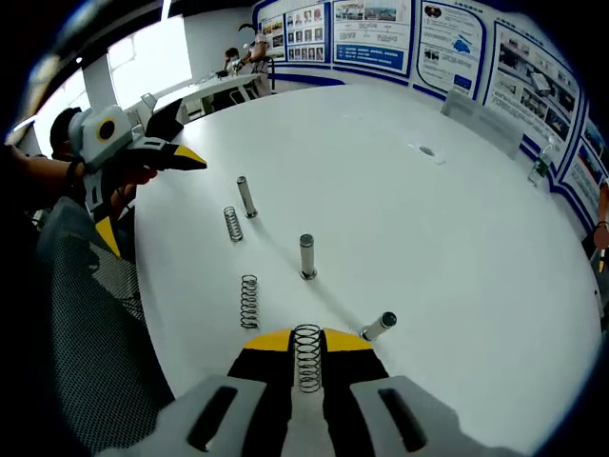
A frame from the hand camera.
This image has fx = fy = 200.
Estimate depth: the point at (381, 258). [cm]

21.4 cm

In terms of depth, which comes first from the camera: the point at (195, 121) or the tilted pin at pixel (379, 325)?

the tilted pin at pixel (379, 325)

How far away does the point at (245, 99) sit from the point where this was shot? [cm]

170.3 cm

